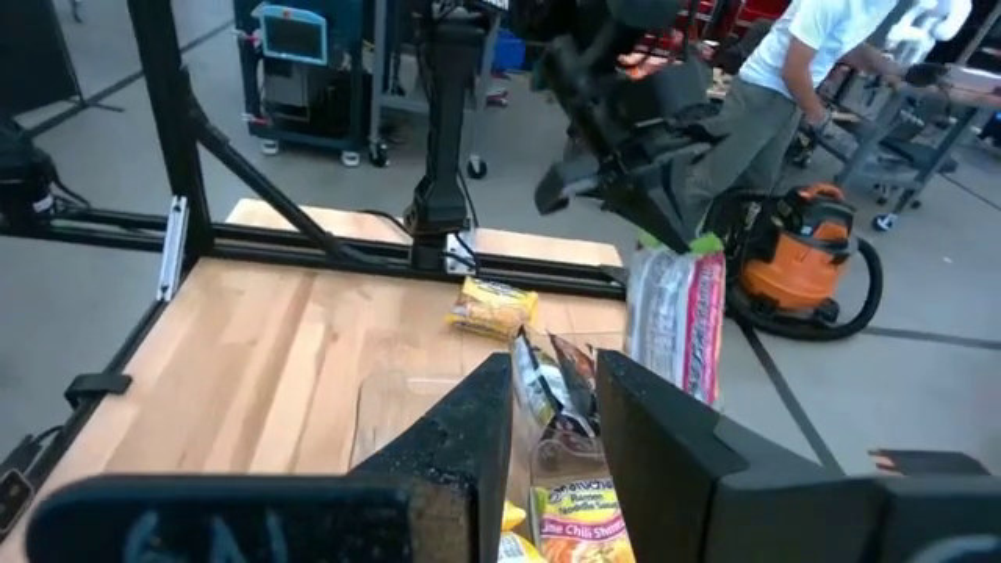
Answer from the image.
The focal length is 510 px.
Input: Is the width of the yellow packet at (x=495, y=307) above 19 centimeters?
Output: Nope
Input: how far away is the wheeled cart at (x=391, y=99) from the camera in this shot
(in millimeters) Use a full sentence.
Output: The distance from the camera to the wheeled cart at (x=391, y=99) is 2805 millimeters.
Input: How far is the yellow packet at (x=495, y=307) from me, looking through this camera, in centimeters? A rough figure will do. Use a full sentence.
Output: The distance from the camera to the yellow packet at (x=495, y=307) is 79 centimeters.
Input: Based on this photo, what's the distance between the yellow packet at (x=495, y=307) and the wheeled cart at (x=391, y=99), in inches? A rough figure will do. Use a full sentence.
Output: A straight line from the yellow packet at (x=495, y=307) to the wheeled cart at (x=391, y=99) would be 93 inches long.
